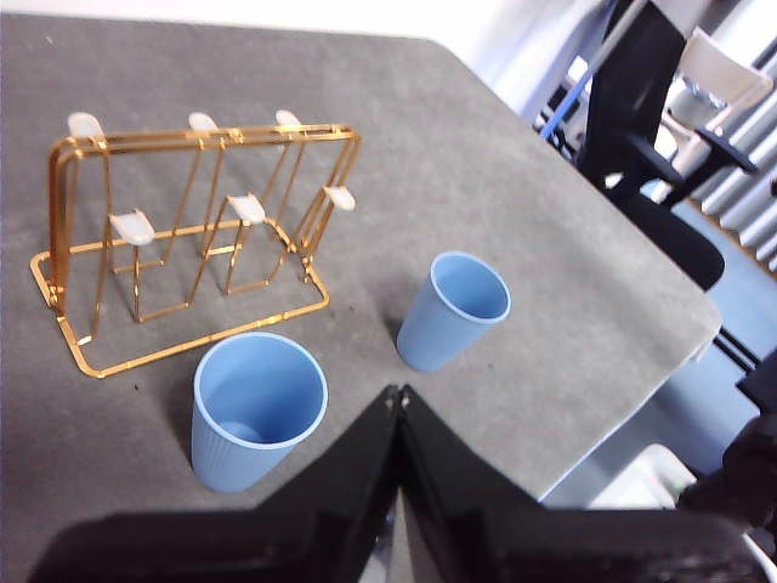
In which horizontal direction in the image should the gripper be moved to increase its clearance from the gold cup rack at pixel x=279, y=134?
(A) right
(B) left
A
Picture the camera frozen in place: which way must the blue cup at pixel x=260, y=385 move to reach the horizontal centre of the image?
(A) right
(B) left
A
Is the blue cup down or up from the gold cup rack at pixel x=279, y=134 as it appears in the image?
(A) down
(B) up
A
